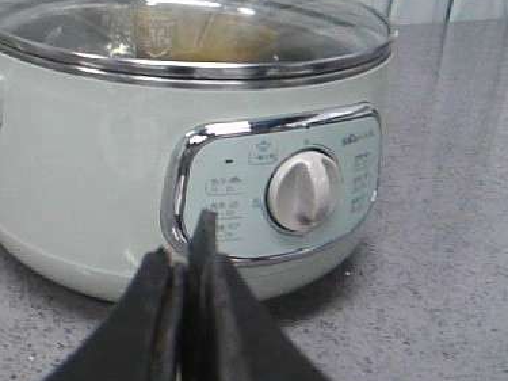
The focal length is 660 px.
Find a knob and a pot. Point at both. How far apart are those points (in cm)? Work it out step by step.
Knob: at (304, 187), depth ≈ 30.3 cm
Pot: at (149, 88), depth ≈ 28.8 cm
Difference in the image plane ≈ 8.2 cm
Depth difference = 30.3 − 28.8 = 1.5 cm
Straight-line distance = √(difference in the image plane² + depth difference²) = √(8.2² + 1.5²) = 8.3 cm
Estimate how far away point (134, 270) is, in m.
0.319
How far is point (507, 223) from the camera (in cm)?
46.9
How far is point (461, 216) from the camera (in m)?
0.474
